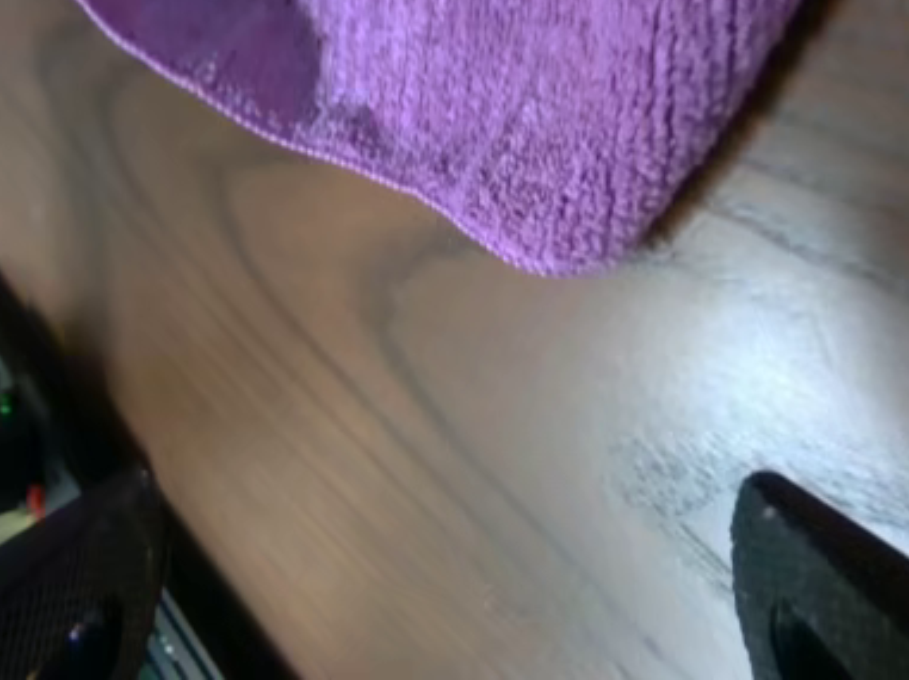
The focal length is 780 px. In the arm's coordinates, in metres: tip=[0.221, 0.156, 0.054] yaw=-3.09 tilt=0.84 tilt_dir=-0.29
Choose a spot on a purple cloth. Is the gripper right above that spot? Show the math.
Purple cloth: pixel (475, 1)
Going straight down, the gripper lands at: (712, 392)
Gap right in the picture ≈ -0.060 m
Gap up in the picture ≈ 0.074 m
Picture right, in the arm's axes = (cos(yaw), sin(yaw)) = (cos(-3.09), sin(-3.09)) = (-0.999, -0.052)
Picture up, in the arm's axes = (-sin(yaw), cos(yaw)) = (0.052, -0.999)
Move = gap right * picture right + gap up * picture up = -0.060 * (-0.999, -0.052) + 0.074 * (0.052, -0.999) = (0.064, -0.071) m
New position = tip + move = (0.221, 0.156) + (0.064, -0.071) = (0.285, 0.085) m
Length of the move = sqrt(0.064^2 + (-0.071)^2) = 0.096 m
Lined up (within 0.02 m)? 0.096 >= 0.02, so no
